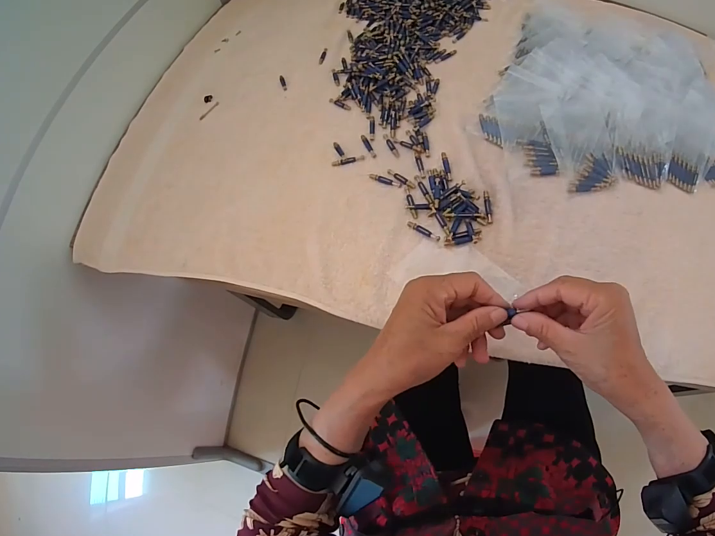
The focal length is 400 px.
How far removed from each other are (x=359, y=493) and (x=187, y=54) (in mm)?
855

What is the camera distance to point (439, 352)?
272 millimetres

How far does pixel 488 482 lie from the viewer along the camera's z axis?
0.40 metres

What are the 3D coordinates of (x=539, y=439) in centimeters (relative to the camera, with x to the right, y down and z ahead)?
(24.5, 23.8, 46.7)

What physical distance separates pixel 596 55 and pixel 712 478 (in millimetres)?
519

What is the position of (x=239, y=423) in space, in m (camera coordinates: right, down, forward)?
(-0.420, 0.503, 1.225)

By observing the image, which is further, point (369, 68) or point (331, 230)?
point (369, 68)

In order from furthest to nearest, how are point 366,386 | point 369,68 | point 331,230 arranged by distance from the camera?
point 369,68 → point 331,230 → point 366,386

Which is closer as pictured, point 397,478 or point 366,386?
point 366,386

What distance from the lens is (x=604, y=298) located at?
23.4 centimetres

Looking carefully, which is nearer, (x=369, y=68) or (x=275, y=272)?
(x=275, y=272)

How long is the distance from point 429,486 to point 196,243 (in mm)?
431

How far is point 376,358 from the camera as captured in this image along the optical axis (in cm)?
28.6

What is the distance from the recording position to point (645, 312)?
319mm

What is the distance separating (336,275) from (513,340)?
19.3cm

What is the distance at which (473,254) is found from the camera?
39.4cm

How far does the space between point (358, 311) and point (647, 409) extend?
0.28m

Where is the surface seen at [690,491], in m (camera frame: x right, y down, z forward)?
(0.270, 0.186, 0.201)

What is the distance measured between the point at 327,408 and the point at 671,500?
0.29m

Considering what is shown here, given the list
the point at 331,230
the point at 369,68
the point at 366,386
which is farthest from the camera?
the point at 369,68

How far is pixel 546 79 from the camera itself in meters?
0.41

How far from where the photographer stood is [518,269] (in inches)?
14.73

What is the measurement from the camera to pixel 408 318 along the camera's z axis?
281 mm
